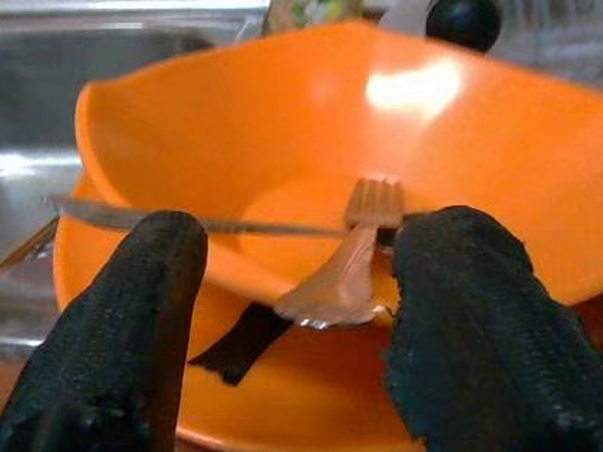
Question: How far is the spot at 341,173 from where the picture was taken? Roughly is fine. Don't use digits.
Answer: Two hundred seventy-four millimetres

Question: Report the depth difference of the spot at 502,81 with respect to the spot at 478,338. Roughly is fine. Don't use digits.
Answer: One hundred eighty-one millimetres

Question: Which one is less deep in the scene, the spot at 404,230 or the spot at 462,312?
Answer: The spot at 462,312

